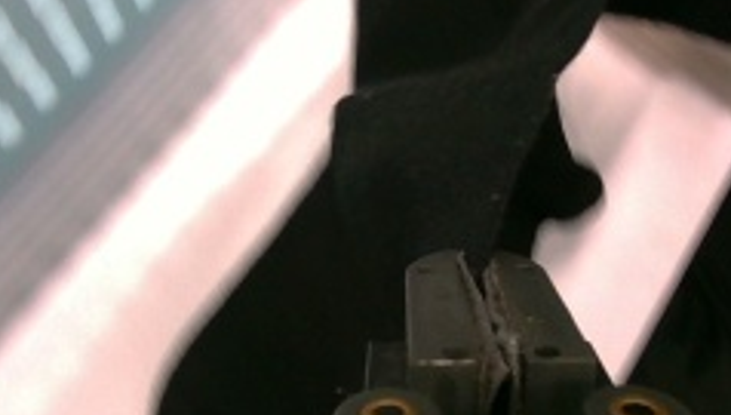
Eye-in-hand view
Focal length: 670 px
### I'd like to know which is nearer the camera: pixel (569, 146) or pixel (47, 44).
Pixel (47, 44).

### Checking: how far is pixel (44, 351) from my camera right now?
About 207 mm.

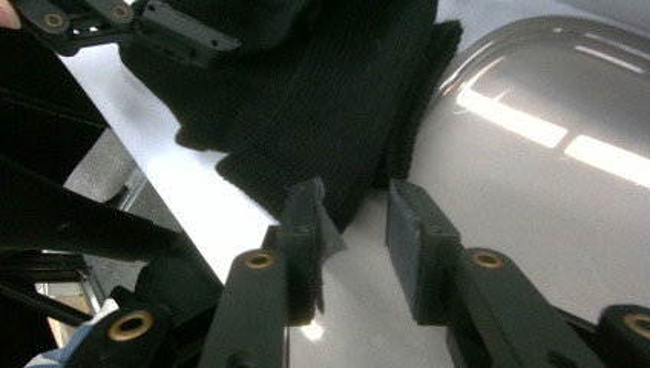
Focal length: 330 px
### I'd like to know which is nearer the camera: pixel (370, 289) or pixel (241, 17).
Pixel (370, 289).

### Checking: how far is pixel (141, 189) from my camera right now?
About 1294 mm.

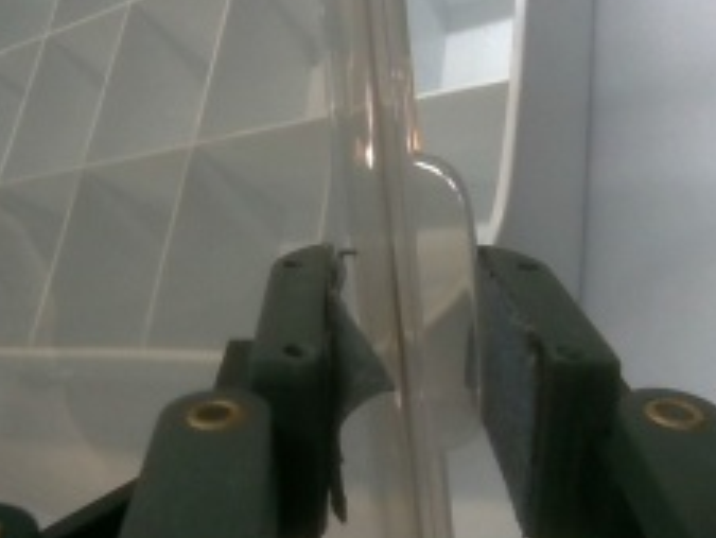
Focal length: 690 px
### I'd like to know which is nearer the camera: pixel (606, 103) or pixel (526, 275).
Pixel (526, 275).

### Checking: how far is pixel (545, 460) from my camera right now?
About 76 mm.

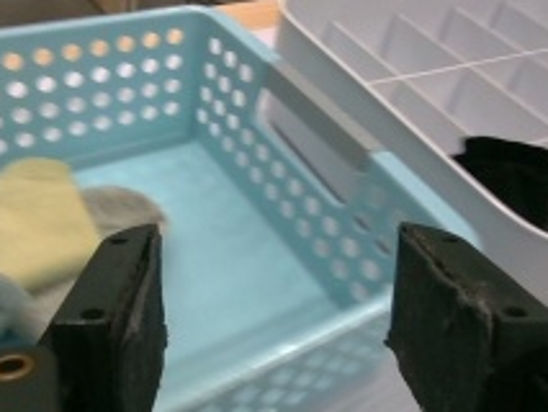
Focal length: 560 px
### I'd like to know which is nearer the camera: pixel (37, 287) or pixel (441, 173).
Pixel (37, 287).

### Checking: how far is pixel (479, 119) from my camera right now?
About 383 mm.

